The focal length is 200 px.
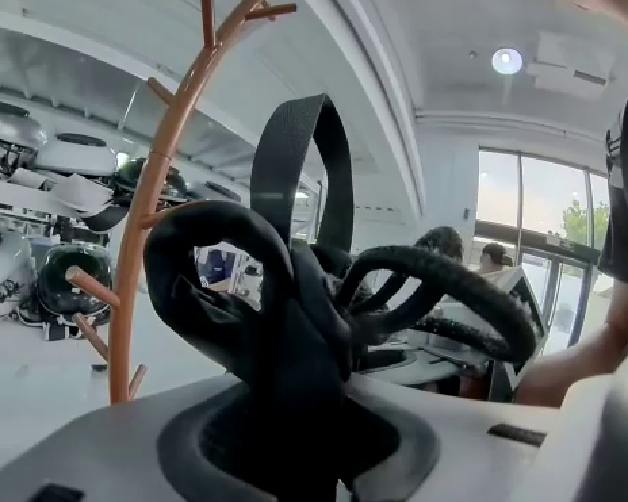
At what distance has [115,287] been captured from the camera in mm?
202

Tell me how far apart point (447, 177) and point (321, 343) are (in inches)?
190.55

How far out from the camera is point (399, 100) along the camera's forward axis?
63.98 inches

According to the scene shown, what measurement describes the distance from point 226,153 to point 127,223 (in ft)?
3.047

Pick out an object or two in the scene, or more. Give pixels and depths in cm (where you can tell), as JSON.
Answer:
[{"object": "coat rack", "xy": [149, 210], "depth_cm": 21.8}, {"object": "bunched black strap", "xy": [267, 318]}]

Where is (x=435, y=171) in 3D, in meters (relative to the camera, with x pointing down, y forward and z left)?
(-1.673, 3.852, -2.496)

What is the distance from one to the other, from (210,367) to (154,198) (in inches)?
52.22

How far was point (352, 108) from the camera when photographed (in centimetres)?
155.1

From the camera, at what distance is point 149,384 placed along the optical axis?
73.9 cm

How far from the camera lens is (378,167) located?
7.740 ft

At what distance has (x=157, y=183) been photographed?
223 mm

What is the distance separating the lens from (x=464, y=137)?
3.589 metres

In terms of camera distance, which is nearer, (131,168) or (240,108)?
(131,168)

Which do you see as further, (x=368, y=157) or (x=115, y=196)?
(x=368, y=157)

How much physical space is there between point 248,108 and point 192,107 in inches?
87.61

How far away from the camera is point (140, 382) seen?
26.5cm

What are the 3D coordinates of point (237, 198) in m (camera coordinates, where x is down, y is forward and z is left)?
(-0.273, 0.980, 0.381)

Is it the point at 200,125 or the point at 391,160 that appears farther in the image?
the point at 391,160
